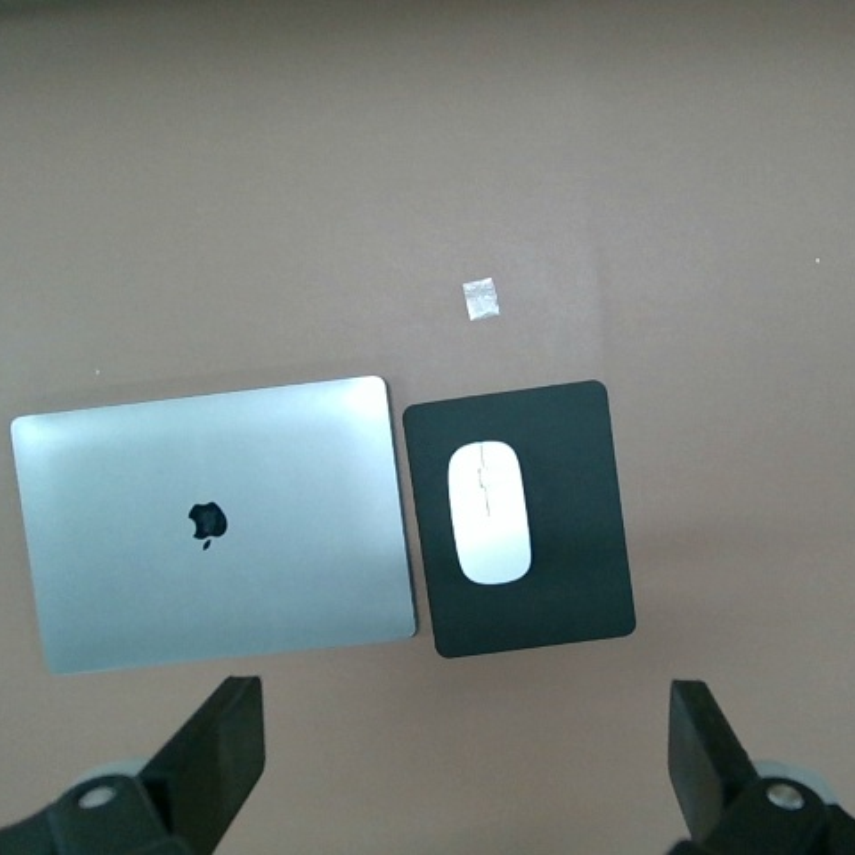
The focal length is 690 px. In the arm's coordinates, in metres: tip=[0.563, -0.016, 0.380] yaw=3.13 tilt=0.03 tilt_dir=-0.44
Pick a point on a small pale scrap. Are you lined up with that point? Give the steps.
Small pale scrap: at (483, 300)
Where the gripper would land: (514, 478)
Error right in the image ≈ -0.022 m
Error up in the image ≈ 0.140 m
Image right, in the arm's axes = (cos(yaw), sin(yaw)) = (cos(3.13), sin(3.13)) = (-1.000, 0.012)
Image up, in the arm's axes = (-sin(yaw), cos(yaw)) = (-0.012, -1.000)
Move = error right × image right + error up × image up = -0.022 × (-1.000, 0.012) + 0.140 × (-0.012, -1.000) = (0.020, -0.140) m
Goal = tip + move = (0.563, -0.016) + (0.020, -0.140) = (0.583, -0.156) m
Distance to move = √(0.020² + (-0.140)²) = 0.141 m
Lined up (within 0.02 m)? 0.141 ≥ 0.02, so no
